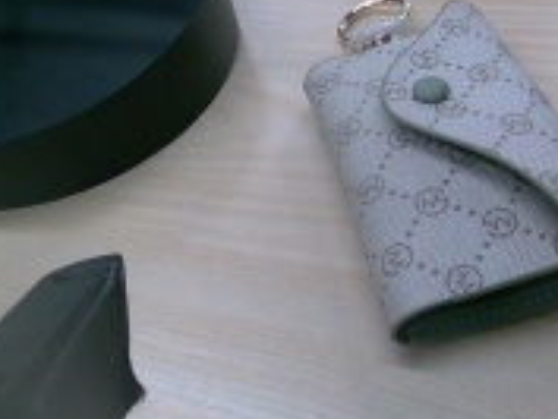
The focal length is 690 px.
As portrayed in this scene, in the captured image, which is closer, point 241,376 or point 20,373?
point 20,373

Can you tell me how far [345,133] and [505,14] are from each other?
0.095m

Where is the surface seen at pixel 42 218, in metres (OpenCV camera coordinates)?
(-0.080, 0.003, 0.234)

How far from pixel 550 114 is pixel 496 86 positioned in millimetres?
17

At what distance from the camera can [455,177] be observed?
0.179 meters

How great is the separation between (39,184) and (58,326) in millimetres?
163

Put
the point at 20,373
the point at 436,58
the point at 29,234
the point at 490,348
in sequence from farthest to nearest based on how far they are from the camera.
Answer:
1. the point at 29,234
2. the point at 436,58
3. the point at 490,348
4. the point at 20,373

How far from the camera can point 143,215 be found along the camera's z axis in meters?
0.226

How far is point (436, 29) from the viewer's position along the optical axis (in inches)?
8.50

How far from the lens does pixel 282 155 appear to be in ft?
0.756

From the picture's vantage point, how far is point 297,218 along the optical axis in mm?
210

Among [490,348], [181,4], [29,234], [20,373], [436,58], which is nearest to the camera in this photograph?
[20,373]

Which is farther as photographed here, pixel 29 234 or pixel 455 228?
pixel 29 234

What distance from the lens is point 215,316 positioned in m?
0.193

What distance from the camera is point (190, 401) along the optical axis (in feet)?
0.581

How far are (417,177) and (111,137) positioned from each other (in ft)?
0.344

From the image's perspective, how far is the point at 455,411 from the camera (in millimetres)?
161

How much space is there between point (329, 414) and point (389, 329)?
26 millimetres

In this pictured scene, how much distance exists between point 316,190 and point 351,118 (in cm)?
2.6

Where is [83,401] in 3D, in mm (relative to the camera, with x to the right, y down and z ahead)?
(-24, 23, 82)

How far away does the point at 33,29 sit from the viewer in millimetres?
313

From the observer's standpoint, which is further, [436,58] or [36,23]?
[36,23]

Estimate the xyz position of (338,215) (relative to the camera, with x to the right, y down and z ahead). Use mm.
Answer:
(18, 2, 208)
